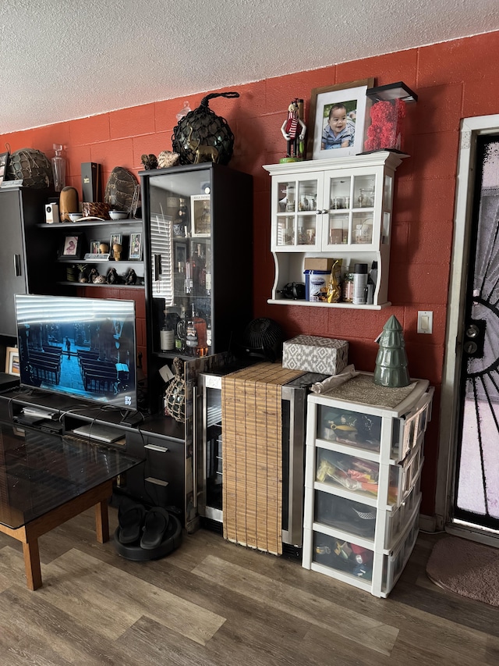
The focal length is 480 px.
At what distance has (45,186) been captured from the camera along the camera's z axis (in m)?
3.39

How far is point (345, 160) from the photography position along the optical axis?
2.21 meters

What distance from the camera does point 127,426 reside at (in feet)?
8.50

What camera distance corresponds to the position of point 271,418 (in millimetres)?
2125

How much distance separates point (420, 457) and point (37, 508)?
5.72ft

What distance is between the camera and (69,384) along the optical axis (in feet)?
9.91

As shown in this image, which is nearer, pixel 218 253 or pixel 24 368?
pixel 218 253

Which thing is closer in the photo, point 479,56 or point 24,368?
point 479,56

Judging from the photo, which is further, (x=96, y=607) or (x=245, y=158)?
(x=245, y=158)

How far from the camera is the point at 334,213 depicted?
2299mm

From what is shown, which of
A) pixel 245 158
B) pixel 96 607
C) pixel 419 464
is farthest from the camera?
pixel 245 158

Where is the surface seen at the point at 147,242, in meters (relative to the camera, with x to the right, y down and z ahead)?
(-0.58, -0.51, 2.69)

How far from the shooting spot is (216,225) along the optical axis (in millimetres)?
2459

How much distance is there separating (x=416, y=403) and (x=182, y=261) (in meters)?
1.43

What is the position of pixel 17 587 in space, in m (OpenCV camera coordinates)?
(-0.98, 1.08, 2.02)

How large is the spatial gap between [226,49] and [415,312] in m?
1.55

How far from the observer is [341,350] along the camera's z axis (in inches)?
92.9

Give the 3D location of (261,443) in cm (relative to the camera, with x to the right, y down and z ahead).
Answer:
(6, 50, 217)

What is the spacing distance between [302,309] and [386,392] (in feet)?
2.43

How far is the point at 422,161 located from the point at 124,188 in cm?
182

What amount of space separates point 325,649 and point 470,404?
1.33m

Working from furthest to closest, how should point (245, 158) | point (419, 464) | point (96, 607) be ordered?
point (245, 158) > point (419, 464) > point (96, 607)

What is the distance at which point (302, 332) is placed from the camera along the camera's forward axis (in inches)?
106
